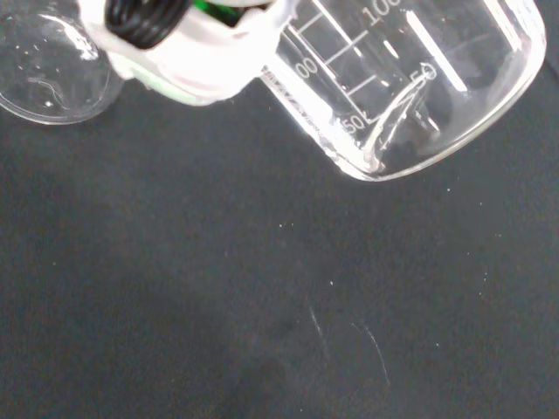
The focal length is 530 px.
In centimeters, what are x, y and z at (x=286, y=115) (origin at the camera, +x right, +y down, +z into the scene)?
(0.3, -5.3, 29.9)

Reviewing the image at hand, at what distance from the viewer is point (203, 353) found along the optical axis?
23.8cm

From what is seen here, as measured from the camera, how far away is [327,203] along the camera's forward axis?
29.6 cm

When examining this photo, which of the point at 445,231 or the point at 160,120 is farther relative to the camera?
the point at 445,231

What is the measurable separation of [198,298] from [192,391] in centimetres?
4.0

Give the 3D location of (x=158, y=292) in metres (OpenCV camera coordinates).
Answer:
(-0.054, 0.037, 0.236)

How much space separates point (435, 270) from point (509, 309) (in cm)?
6.5

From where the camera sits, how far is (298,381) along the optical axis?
258mm

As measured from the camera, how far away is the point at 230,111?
28.1 cm

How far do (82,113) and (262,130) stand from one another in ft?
0.302

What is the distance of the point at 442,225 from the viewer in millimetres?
337

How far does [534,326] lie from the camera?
0.354 metres

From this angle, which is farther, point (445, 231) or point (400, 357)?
point (445, 231)

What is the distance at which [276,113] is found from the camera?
29.6 cm

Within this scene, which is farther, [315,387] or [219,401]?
[315,387]

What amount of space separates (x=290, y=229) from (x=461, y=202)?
135 millimetres

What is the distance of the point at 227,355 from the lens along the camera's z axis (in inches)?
9.58
